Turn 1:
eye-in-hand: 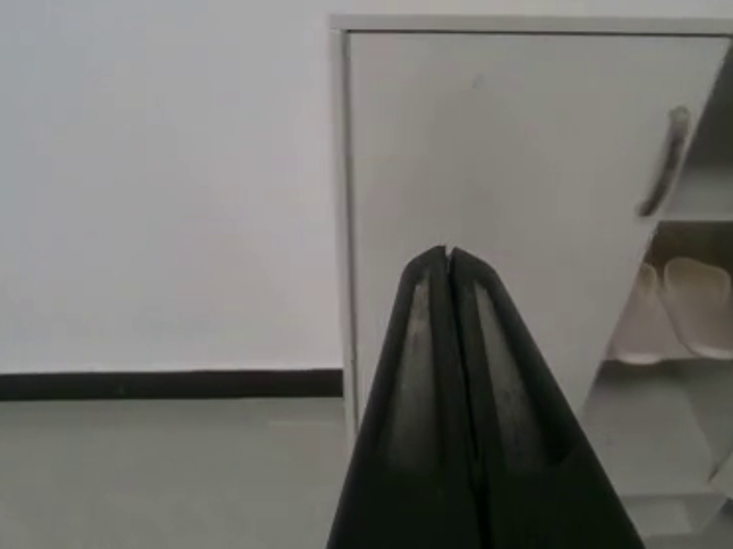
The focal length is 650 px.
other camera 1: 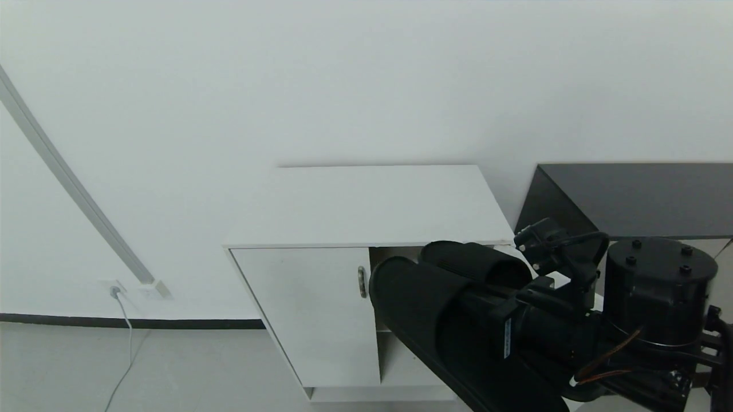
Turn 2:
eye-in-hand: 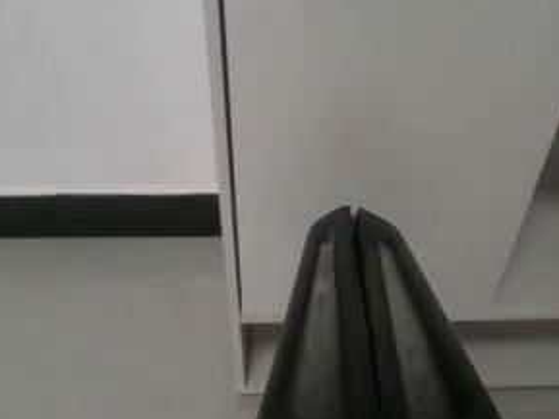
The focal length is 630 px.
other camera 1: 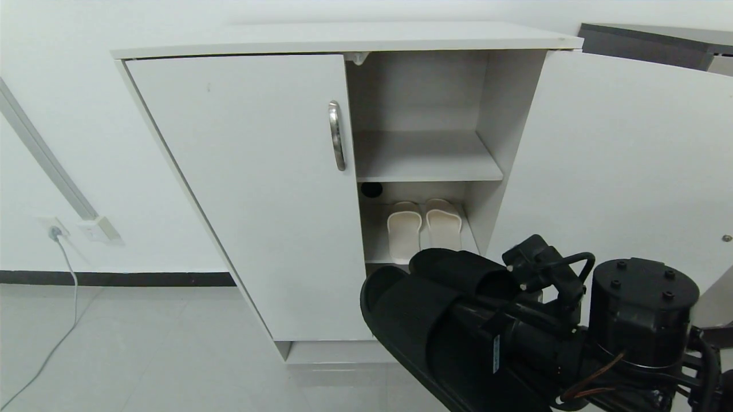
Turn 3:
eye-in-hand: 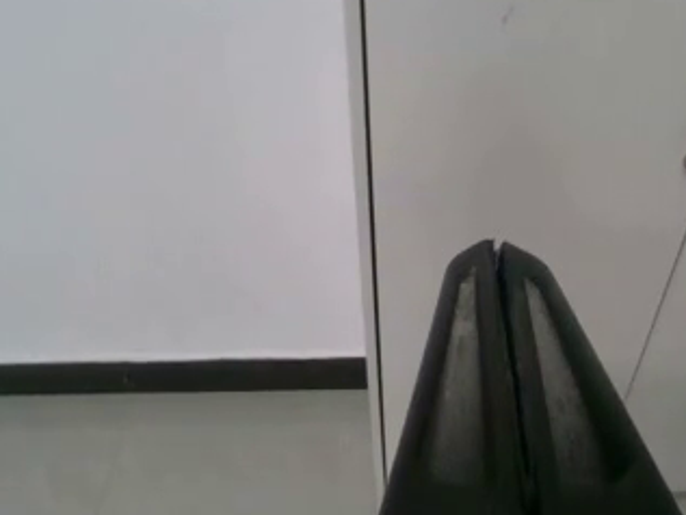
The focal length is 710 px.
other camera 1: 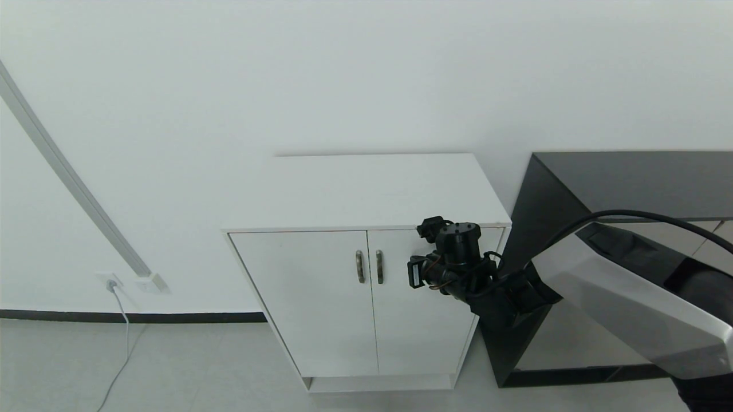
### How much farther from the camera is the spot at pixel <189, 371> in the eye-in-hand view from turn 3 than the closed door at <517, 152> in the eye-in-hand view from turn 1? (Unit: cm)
58

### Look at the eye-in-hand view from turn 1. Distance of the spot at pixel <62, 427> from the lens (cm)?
96

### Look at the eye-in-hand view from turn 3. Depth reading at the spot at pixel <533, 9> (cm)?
37

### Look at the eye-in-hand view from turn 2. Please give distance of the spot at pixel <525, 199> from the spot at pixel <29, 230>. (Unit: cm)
58

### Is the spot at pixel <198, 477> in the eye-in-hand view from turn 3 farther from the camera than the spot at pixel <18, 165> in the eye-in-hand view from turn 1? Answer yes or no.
Yes.

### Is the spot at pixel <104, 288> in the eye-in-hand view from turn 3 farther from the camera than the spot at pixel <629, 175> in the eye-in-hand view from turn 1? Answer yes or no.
Yes.

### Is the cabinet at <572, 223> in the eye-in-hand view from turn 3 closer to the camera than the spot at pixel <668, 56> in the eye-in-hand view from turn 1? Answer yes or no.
No.

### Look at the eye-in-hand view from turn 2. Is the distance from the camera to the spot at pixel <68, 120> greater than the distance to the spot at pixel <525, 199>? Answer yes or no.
Yes.

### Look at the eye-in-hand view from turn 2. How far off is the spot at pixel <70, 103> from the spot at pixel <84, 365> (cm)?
28

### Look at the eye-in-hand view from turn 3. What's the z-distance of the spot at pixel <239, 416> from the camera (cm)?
98

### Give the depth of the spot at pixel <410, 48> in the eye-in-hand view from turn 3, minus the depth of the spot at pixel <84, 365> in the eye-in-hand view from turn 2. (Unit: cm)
-29

